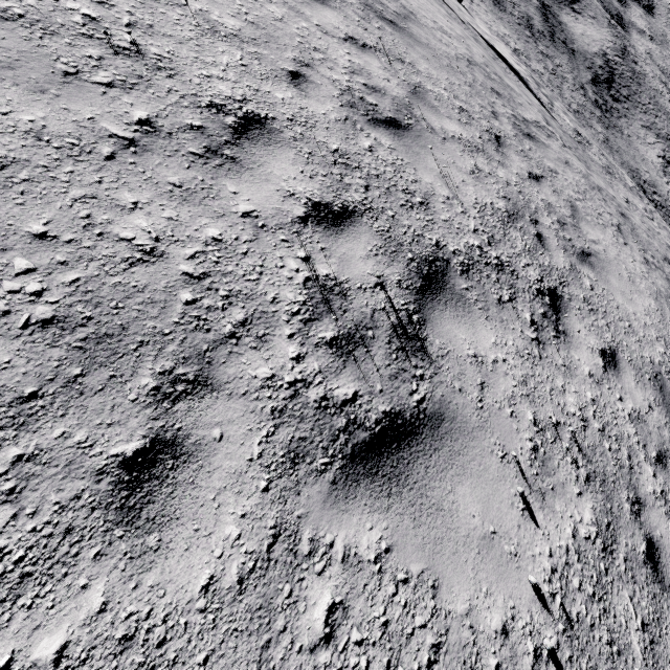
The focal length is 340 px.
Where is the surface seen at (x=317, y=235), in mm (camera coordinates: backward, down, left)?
(-2750, -821, 142)

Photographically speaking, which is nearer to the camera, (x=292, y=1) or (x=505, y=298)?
(x=505, y=298)

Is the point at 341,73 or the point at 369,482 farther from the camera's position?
the point at 341,73

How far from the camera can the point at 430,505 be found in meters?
2.13

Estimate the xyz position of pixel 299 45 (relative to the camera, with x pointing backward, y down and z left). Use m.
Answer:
(-4.14, -3.58, 0.43)

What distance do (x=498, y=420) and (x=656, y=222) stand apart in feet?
74.1

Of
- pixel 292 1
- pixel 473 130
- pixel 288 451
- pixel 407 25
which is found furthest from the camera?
pixel 407 25

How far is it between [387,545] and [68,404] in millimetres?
1767

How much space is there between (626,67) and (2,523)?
103 m

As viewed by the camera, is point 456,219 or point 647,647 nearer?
point 647,647

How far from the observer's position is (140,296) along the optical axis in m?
1.85

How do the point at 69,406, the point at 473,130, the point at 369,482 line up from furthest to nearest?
1. the point at 473,130
2. the point at 369,482
3. the point at 69,406

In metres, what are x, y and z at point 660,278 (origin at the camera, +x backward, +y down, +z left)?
(-7.95, -1.33, -7.71)

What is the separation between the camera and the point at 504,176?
5.73 m

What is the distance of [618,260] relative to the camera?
22.1 feet

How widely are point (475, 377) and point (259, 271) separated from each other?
6.61 feet

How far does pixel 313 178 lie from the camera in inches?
120

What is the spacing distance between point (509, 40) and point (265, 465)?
158 ft

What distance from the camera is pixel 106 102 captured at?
7.53 feet

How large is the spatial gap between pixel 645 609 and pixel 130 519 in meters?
3.73

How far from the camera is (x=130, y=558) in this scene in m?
1.36

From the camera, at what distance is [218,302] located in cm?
206

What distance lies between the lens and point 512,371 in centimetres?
321
